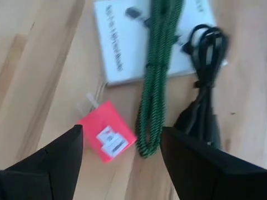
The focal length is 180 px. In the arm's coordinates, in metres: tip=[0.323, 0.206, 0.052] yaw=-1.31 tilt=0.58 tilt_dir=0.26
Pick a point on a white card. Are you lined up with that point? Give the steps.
White card: at (128, 49)
Going straight down, the gripper lands at: (121, 133)
Gap right in the picture ≈ 0.009 m
Gap up in the picture ≈ 0.078 m
Picture right, in the arm's axes = (cos(yaw), sin(yaw)) = (cos(-1.31), sin(-1.31)) = (0.258, -0.966)
Picture up, in the arm's axes = (-sin(yaw), cos(yaw)) = (0.966, 0.258)
Move = gap right × picture right + gap up × picture up = 0.009 × (0.258, -0.966) + 0.078 × (0.966, 0.258) = (0.078, 0.011) m
New position = tip + move = (0.323, 0.206) + (0.078, 0.011) = (0.401, 0.217) m
Length of the move = √(0.078² + 0.011²) = 0.079 m
Lined up (within 0.02 m)? 0.079 ≥ 0.02, so no
